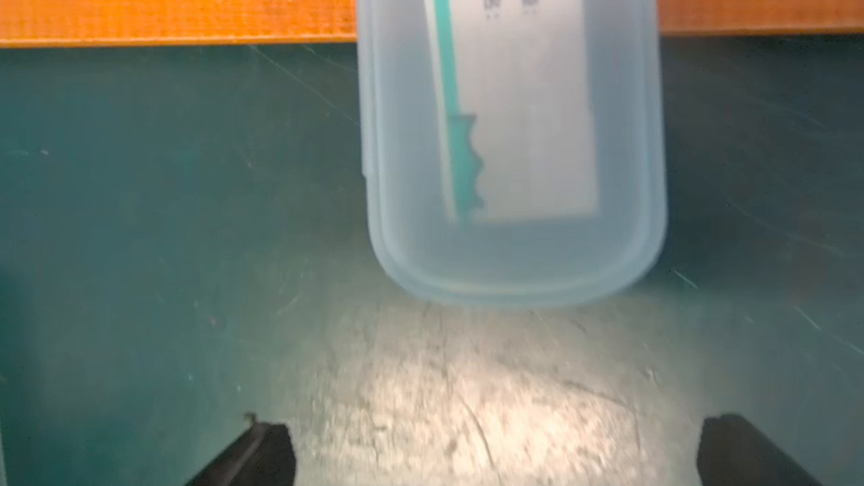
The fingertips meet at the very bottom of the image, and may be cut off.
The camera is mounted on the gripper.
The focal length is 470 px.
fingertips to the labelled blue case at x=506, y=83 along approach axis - 5.7 centimetres
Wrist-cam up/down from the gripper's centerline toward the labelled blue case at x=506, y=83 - up
